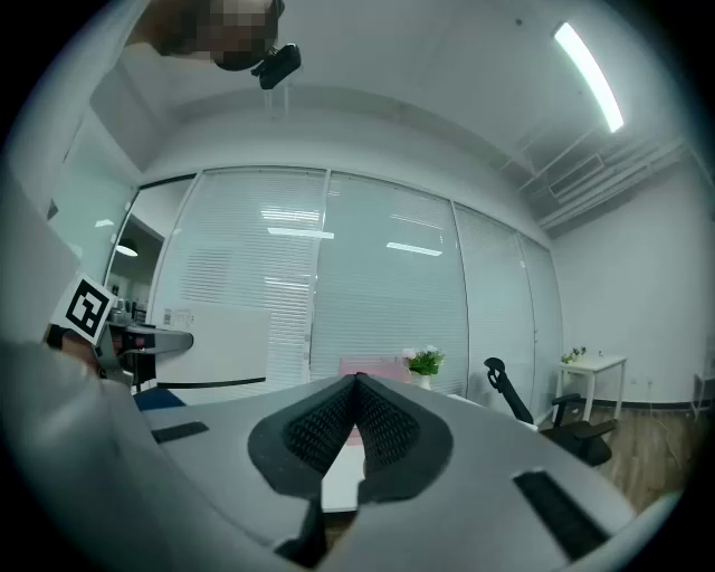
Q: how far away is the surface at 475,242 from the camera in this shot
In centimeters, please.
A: 132.1 centimeters.
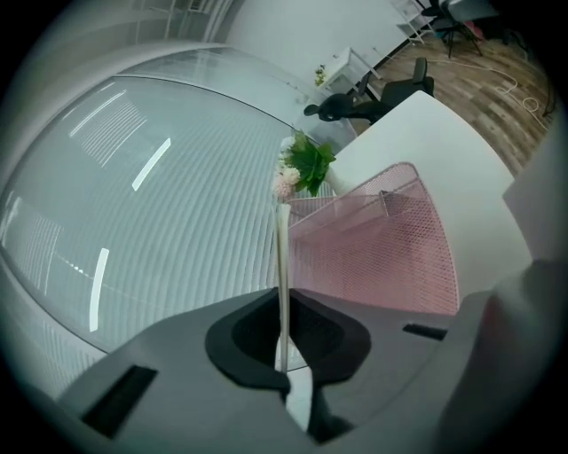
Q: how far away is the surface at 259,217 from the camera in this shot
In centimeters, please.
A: 39.4 centimeters.
